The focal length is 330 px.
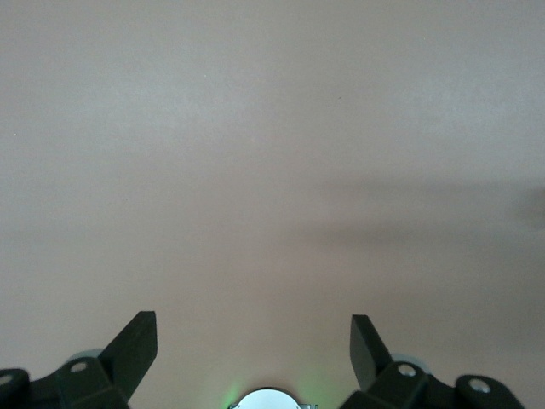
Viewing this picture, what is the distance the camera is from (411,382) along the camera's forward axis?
0.324 ft

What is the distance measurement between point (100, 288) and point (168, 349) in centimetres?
19.1

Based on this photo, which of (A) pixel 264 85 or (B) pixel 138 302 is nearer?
(A) pixel 264 85

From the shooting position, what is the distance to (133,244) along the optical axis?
0.650 metres

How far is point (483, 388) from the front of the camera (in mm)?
94

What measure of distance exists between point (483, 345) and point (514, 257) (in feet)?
0.658

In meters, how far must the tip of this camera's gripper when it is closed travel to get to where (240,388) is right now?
0.647

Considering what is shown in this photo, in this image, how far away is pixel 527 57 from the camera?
0.575 m

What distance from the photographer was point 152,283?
66.7 centimetres

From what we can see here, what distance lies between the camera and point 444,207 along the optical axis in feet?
2.073

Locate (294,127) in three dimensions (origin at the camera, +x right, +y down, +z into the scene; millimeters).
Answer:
(35, -147, 602)

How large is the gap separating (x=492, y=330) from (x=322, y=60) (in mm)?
647

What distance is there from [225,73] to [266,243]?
1.056 feet

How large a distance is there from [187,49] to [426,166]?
48.1 cm

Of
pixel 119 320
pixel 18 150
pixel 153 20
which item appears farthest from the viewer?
pixel 119 320

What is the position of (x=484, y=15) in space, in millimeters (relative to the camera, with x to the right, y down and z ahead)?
(360, -330, 562)

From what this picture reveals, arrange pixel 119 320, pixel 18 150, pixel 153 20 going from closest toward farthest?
pixel 153 20 < pixel 18 150 < pixel 119 320

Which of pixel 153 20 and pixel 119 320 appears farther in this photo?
pixel 119 320

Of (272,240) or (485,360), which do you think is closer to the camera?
(272,240)

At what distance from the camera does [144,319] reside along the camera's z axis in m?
0.139

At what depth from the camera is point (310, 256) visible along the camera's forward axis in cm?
65.4

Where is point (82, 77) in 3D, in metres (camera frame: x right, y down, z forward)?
(-0.346, -0.233, 0.586)

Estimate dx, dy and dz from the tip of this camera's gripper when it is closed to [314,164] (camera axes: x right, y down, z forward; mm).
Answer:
(84, -144, 451)

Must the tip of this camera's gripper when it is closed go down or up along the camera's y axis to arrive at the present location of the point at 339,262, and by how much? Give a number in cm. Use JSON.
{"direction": "down", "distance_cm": 4.6}

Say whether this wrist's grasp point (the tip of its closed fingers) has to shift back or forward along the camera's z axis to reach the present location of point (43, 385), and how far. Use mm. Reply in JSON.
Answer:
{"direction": "back", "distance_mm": 61}

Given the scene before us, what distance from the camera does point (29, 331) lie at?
2.267 ft

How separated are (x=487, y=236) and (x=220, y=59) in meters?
0.607
